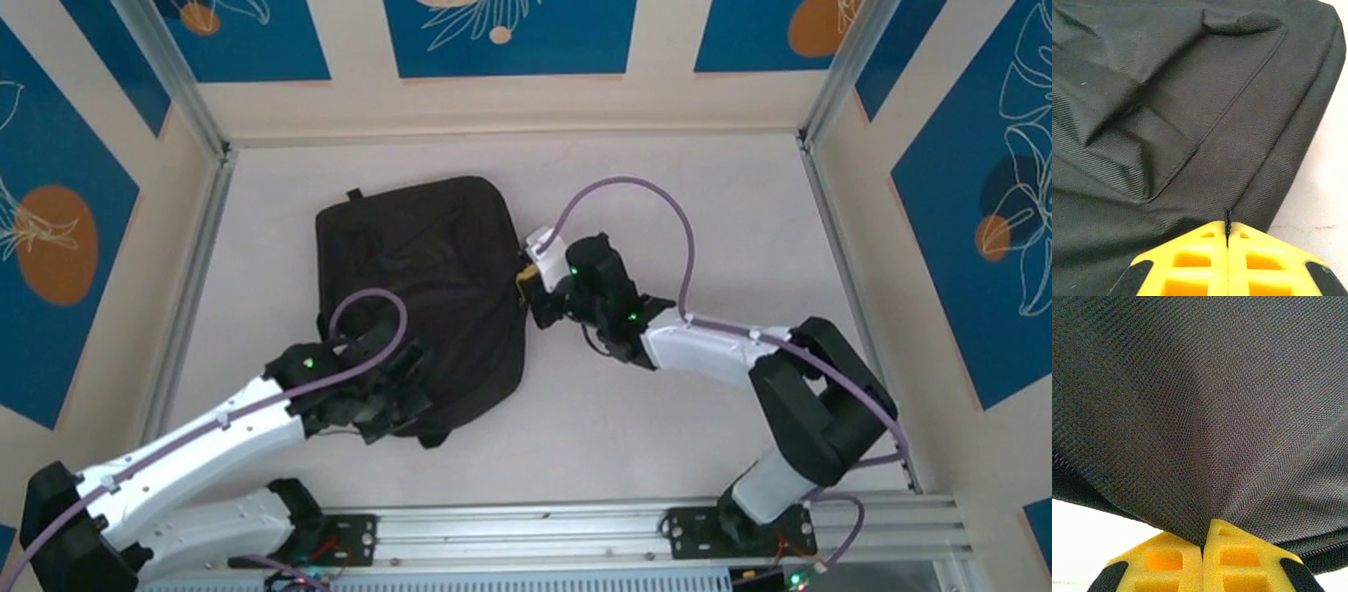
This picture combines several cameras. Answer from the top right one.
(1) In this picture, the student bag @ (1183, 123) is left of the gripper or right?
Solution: Left
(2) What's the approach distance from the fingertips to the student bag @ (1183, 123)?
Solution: 83 millimetres
